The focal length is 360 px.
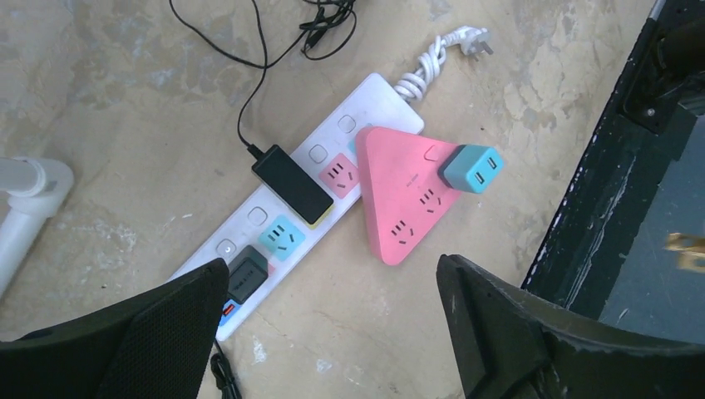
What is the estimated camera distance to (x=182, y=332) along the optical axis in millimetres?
104

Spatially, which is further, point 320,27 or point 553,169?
point 553,169

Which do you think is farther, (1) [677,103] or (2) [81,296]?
(1) [677,103]

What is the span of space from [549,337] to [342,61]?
1.185ft

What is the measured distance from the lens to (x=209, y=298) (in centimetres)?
12.3

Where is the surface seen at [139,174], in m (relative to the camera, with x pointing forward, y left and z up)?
(0.348, 0.215, 0.028)

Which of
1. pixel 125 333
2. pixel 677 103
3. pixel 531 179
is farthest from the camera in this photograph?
pixel 677 103

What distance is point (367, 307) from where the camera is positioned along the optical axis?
396mm

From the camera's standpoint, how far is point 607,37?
0.446 meters

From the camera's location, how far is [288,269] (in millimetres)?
348

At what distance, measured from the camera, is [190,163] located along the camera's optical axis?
1.169ft

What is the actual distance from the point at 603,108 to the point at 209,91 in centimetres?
46.8

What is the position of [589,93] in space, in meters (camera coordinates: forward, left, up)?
(0.443, -0.290, 0.137)

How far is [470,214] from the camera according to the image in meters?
0.417

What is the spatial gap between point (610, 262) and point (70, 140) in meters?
0.618

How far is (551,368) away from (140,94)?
0.397 metres

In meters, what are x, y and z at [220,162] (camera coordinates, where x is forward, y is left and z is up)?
(0.362, 0.140, 0.041)

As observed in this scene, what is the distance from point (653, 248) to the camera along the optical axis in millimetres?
460

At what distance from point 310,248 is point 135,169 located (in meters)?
0.187

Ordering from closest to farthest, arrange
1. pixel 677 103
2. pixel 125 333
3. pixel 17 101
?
pixel 125 333, pixel 17 101, pixel 677 103

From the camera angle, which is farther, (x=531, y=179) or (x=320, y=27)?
(x=531, y=179)

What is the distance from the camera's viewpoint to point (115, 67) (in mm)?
341

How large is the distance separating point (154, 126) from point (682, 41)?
0.596 meters
